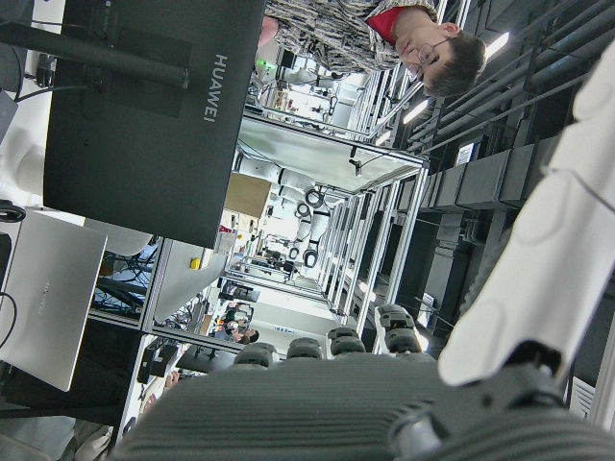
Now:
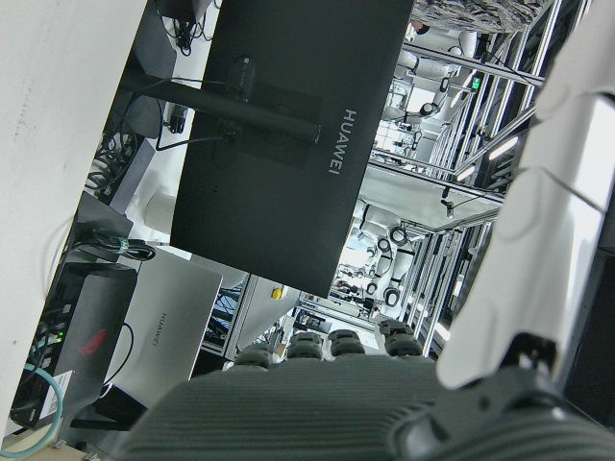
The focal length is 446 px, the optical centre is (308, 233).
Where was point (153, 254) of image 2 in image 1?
[23, 215]
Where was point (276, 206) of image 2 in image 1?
[153, 158]
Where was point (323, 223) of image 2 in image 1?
[203, 173]
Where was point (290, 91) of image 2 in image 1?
[158, 36]
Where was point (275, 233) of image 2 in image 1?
[154, 186]
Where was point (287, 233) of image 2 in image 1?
[167, 186]
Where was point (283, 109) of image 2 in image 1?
[152, 55]
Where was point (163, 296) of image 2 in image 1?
[46, 262]
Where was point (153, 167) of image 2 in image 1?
[18, 123]
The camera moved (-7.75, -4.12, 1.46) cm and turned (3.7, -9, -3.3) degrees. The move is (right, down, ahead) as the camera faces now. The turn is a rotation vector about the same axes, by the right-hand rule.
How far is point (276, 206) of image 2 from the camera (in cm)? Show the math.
In image 1: (153, 158)
Lens distortion: small
Without the rotation = (153, 158) rotated by (-3.7, 9, 3.3) degrees = (233, 183)
Disparity in x = 233 - 276 = -43 px
Pixels from centre = 233 - 308 = -75 px
Depth = (focal length * move right - pixels from centre * move ahead) / disparity = (446 * (-7.75) - (-75) * 1.46) / (-43) = (-3456.5 - (-109.5)) / (-43) = -3347 / (-43) = 77.8 cm
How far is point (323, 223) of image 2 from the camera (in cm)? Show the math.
In image 1: (203, 173)
Lens distortion: small
Without the rotation = (203, 173) rotated by (-3.7, 9, 3.3) degrees = (278, 199)
Disparity in x = 278 - 323 = -45 px
Pixels from centre = 278 - 308 = -30 px
Depth = (focal length * move right - pixels from centre * move ahead) / disparity = (446 * (-7.75) - (-30) * 1.46) / (-45) = (-3456.5 - (-43.8)) / (-45) = -3412.7 / (-45) = 75.8 cm
